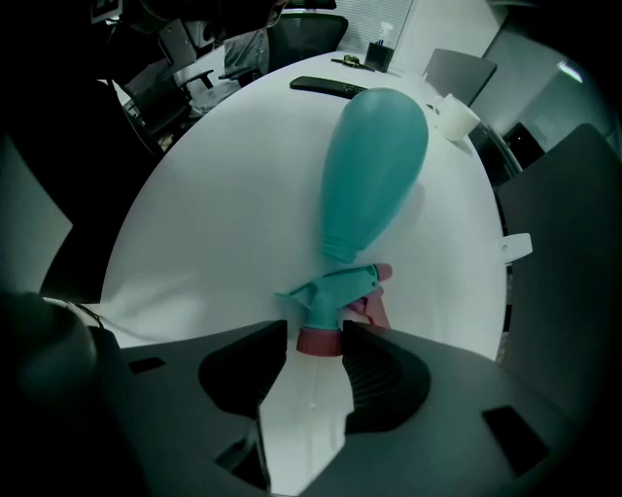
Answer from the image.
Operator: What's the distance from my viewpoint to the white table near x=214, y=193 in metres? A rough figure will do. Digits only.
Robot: 0.13
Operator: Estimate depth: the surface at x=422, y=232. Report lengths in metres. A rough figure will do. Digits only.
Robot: 0.13
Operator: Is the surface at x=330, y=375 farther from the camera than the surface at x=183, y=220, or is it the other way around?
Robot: surface at x=183, y=220
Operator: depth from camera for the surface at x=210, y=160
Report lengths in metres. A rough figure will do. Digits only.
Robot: 0.15
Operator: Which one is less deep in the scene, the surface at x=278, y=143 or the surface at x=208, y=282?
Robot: surface at x=208, y=282
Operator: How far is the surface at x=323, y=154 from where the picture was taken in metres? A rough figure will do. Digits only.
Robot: 0.15
